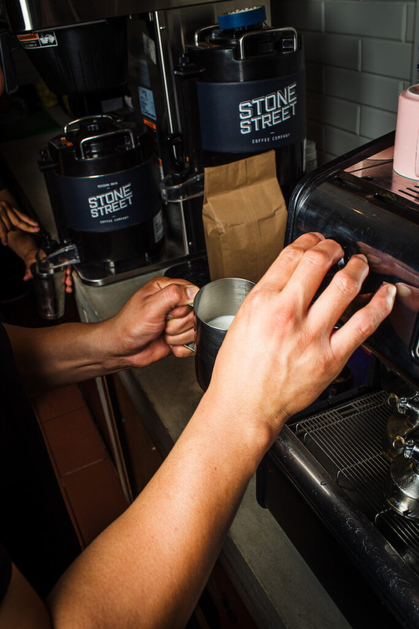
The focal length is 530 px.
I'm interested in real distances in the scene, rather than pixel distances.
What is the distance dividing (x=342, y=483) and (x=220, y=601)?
535mm

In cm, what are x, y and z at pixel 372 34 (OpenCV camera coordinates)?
(42, -72, 136)

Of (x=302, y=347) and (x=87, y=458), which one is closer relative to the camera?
(x=302, y=347)

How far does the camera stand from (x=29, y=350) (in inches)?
35.8

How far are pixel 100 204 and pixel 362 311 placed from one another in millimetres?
835

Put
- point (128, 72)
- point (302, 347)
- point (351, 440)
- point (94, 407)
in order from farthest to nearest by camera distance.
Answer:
point (94, 407), point (128, 72), point (351, 440), point (302, 347)

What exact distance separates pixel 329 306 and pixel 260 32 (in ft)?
2.39

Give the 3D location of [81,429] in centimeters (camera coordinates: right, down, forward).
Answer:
(-58, 52, 238)

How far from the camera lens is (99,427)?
221 centimetres

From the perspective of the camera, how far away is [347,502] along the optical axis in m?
0.59

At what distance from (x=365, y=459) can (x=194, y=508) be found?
0.27 m

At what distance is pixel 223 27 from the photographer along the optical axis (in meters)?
1.03

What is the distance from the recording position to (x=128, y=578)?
48cm

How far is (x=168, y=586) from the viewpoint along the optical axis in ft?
1.57

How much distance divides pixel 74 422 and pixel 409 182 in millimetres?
2081

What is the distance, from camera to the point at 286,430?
2.22ft

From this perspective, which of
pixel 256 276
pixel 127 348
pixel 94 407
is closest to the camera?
pixel 127 348

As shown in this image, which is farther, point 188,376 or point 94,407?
point 94,407

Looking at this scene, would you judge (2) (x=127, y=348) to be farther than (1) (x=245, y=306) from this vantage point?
Yes

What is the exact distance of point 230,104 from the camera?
106cm

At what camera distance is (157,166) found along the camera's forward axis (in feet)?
4.70

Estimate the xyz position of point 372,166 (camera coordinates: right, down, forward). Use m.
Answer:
(0.21, -0.19, 0.69)

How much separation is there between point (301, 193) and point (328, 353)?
0.25 m
